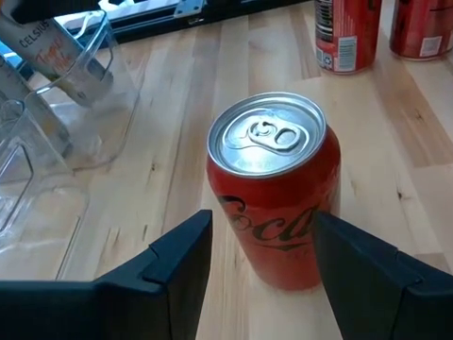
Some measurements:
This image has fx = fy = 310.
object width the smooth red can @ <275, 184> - 6 cm
